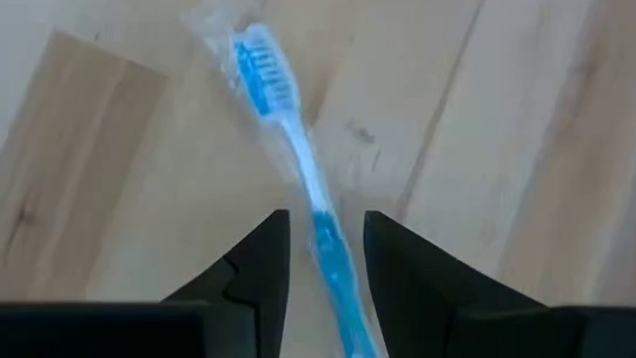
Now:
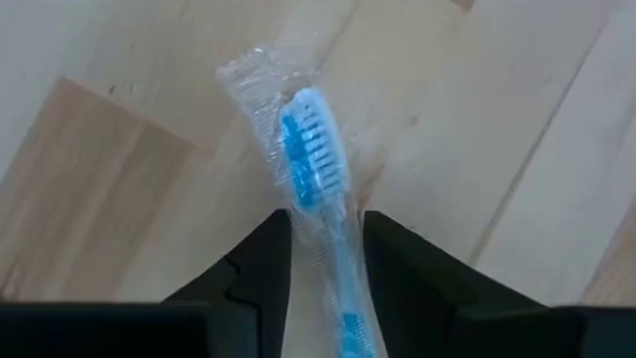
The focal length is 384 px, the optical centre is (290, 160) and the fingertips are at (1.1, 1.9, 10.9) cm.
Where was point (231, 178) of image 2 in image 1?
[200, 99]
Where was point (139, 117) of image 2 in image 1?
[121, 57]
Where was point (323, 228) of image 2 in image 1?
[283, 133]
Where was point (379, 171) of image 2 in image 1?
[326, 84]
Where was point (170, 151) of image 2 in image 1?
[149, 83]
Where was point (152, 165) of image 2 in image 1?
[135, 95]
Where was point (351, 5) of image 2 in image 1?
out of view
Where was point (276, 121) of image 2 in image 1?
[232, 49]
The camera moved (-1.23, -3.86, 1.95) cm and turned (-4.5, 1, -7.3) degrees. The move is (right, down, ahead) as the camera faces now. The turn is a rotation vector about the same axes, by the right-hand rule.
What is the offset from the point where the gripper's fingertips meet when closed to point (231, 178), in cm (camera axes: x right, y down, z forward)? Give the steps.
Same point in image 1: (200, 99)
Lens distortion: small
Without the rotation = (200, 99) rotated by (4.5, -1, 7.3) degrees = (202, 56)
Disparity in y = 56 - 178 = -122 px
Pixels from centre = 56 - 160 = -104 px
Depth = (focal length * move down - pixels from centre * move ahead) / disparity = (384 * (-3.86) - (-104) * 1.95) / (-122) = (-1482.24 - (-202.8)) / (-122) = -1279.44 / (-122) = 10.5 cm
Right of the camera = (x - centre x) * depth / focal length = (231 - 290) * 10.5 / 384 = -1.6 cm
Down from the camera = (y - centre y) * depth / focal length = (178 - 160) * 10.5 / 384 = 0.5 cm
From the fingertips = (right, down, depth) - fingertips = (-1.6, 0.5, 10.5) - (1.1, 1.9, 10.9) = (-2.7, -1.4, -0.4) cm
Is that point where the fingertips would close? maybe
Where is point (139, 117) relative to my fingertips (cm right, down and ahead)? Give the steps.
Same point in image 1: (121, 57)
Lens distortion: small
Without the rotation = (121, 57) rotated by (4.5, -1, 7.3) degrees = (125, 1)
Disparity in y = 1 - 117 = -116 px
Pixels from centre = 1 - 160 = -159 px
Depth = (focal length * move down - pixels from centre * move ahead) / disparity = (384 * (-3.86) - (-159) * 1.95) / (-116) = (-1482.24 - (-310.05)) / (-116) = -1172.19 / (-116) = 10.1 cm
Right of the camera = (x - centre x) * depth / focal length = (139 - 290) * 10.1 / 384 = -4.0 cm
Down from the camera = (y - centre y) * depth / focal length = (117 - 160) * 10.1 / 384 = -1.1 cm
From the fingertips = (right, down, depth) - fingertips = (-4.0, -1.1, 10.1) - (1.1, 1.9, 10.9) = (-5.1, -3.0, -0.8) cm
Is that point where the fingertips would close? no
